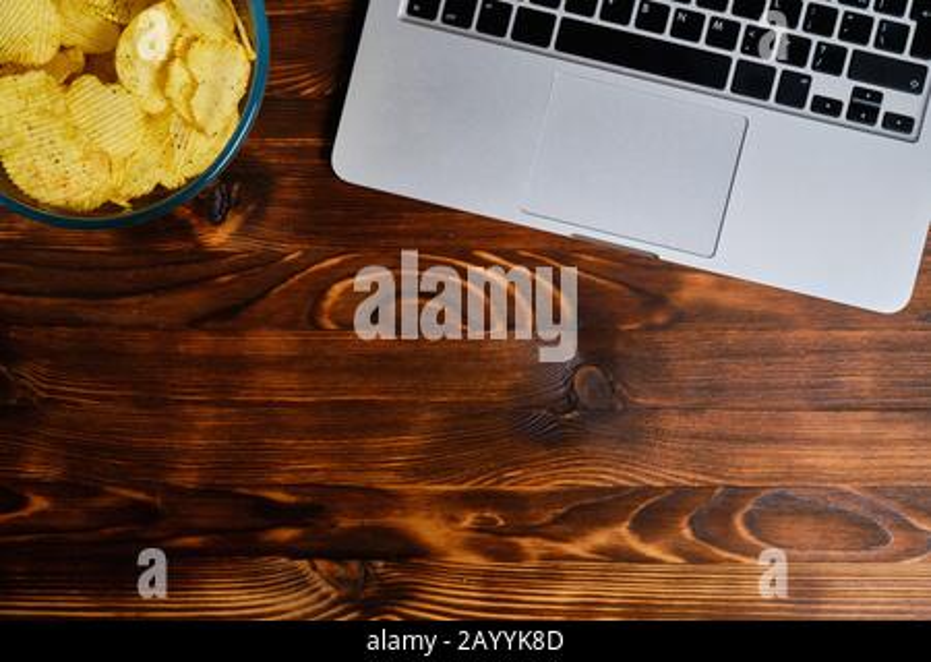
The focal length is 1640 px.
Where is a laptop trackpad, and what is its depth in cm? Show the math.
Location: (636, 164)
Edge pixels: (541, 143), (729, 187)
Apparent span = √((729 - 541)² + (187 - 143)²) = 193 px
Actual span ≈ 10.3 cm
Distance = focal length × actual span / apparent span = 1640 × 10.3 / 193 = 87.5 cm
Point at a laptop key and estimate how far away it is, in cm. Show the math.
Location: (644, 54)
Edge pixels: (559, 34), (729, 73)
Apparent span = √((729 - 559)² + (73 - 34)²) = 174 px
Actual span ≈ 9.1 cm
Distance = focal length × actual span / apparent span = 1640 × 9.1 / 174 = 85.8 cm
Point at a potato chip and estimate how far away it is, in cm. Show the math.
Location: (218, 81)
Edge pixels: (214, 133), (222, 40)
Apparent span = √((222 - 214)² + (133 - 40)²) = 93 px
Actual span ≈ 4.8 cm
Distance = focal length × actual span / apparent span = 1640 × 4.8 / 93 = 84.6 cm
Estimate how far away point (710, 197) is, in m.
0.876
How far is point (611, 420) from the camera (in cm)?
90.5
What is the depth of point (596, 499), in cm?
90.5
